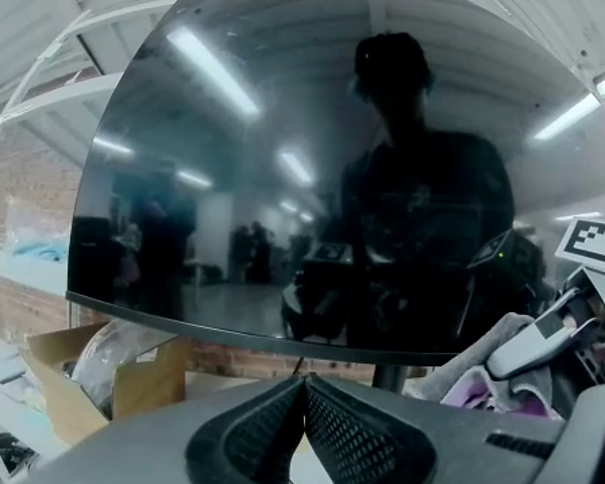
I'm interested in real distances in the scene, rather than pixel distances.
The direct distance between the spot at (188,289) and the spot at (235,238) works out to 7 centimeters.
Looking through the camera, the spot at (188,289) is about 17 centimeters away.
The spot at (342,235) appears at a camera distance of 17 centimeters.
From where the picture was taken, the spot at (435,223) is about 17 centimeters away.
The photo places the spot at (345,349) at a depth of 16 centimeters.
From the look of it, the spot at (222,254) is 17 centimeters from the camera.
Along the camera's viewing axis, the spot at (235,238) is 17 centimeters out.
